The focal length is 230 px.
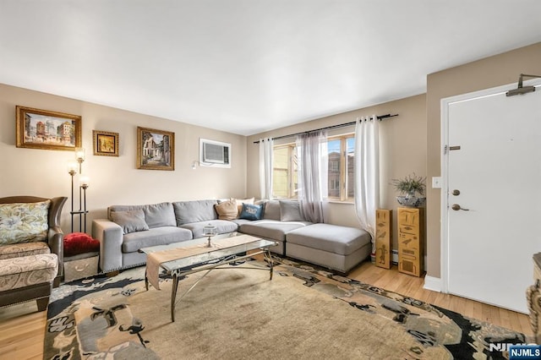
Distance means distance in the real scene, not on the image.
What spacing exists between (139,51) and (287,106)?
6.80 ft

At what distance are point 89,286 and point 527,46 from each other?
4.89 metres

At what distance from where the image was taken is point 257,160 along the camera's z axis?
5.30m

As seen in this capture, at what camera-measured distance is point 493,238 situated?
215cm

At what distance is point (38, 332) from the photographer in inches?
69.0

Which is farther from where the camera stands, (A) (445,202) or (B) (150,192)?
(B) (150,192)

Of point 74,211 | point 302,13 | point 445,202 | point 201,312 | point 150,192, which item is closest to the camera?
point 302,13

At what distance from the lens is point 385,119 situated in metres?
3.41

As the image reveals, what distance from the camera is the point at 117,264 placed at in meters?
2.84

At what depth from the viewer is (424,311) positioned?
204 centimetres

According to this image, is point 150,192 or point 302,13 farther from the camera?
point 150,192

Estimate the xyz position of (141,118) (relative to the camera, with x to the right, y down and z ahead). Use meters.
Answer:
(-2.22, -1.05, 3.93)

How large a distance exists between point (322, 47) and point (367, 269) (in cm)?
275

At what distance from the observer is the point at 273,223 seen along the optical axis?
13.1ft

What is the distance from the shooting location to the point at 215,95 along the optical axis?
3.11m

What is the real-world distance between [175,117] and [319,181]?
2857 millimetres

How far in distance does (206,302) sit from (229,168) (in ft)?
11.2

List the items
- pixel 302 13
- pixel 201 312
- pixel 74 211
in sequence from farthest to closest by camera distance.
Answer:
pixel 74 211 → pixel 201 312 → pixel 302 13

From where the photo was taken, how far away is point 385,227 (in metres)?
3.18

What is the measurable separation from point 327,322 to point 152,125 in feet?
13.1

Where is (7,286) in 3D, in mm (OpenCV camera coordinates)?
(-2167, 880, 1881)

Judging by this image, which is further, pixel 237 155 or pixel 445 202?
pixel 237 155

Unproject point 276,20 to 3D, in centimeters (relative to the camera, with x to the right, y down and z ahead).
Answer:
(5, -118, 169)
